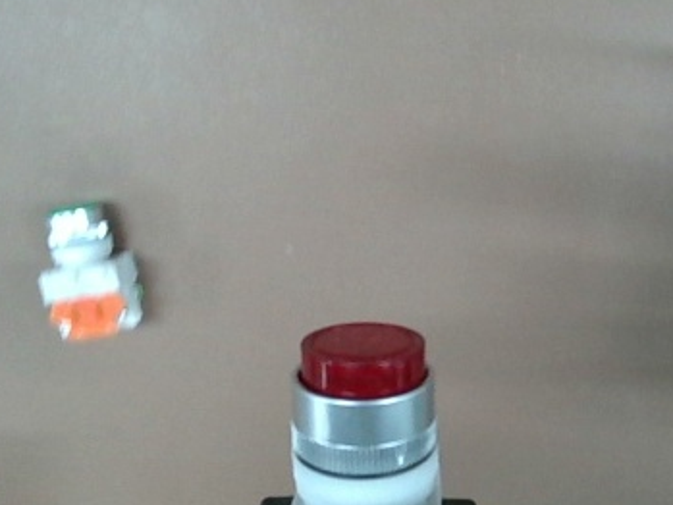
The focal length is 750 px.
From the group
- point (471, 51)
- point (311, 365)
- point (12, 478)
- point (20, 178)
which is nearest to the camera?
point (311, 365)

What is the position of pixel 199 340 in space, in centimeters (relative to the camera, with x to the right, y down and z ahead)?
(-7.1, 4.7, 40.1)

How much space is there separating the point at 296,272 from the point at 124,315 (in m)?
0.086

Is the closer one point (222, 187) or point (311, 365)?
point (311, 365)

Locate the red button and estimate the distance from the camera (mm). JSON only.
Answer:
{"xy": [361, 359], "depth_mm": 132}

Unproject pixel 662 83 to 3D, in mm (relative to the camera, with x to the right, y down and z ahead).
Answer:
(163, -84, 361)

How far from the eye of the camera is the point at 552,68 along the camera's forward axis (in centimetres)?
36.3

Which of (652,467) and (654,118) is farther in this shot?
(652,467)

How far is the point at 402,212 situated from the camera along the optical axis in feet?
1.252

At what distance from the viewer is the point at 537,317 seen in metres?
0.390

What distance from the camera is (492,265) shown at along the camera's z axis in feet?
1.263

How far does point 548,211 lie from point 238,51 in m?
0.173

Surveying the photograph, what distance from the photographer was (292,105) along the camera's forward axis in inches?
14.70

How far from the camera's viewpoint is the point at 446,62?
14.37 inches

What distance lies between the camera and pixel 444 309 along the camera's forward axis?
15.41 inches

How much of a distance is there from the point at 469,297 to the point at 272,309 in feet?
0.339

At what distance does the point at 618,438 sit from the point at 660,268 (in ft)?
0.327

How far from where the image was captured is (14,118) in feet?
1.253
